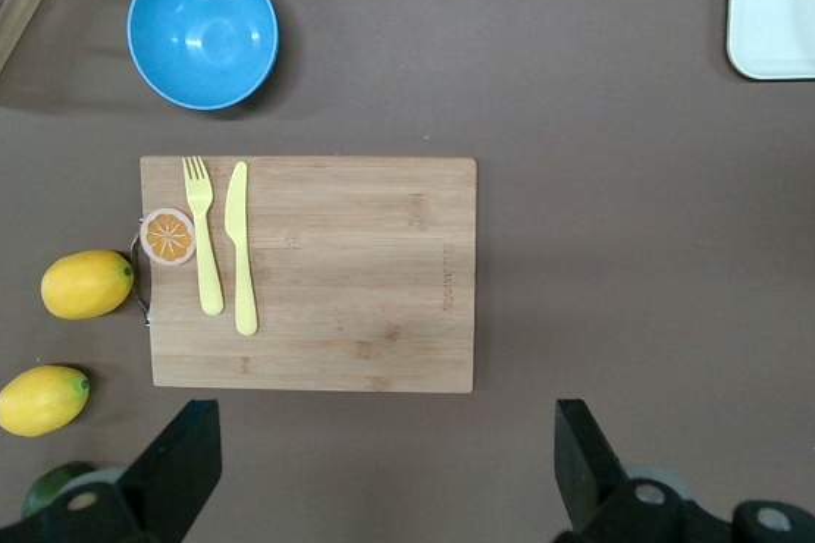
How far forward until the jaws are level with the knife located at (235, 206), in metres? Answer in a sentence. The forward offset of the knife located at (235, 206) from the gripper's fingertips along the approach axis is 0.395 m.
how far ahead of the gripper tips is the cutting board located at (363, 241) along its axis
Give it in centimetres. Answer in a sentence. The along-axis distance from the fingertips to the cutting board located at (363, 241) works out to 39.7 cm.
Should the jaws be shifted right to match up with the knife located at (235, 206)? Nope.
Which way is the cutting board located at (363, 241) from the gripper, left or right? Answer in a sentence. From the hand's current position, the cutting board located at (363, 241) is to the left.
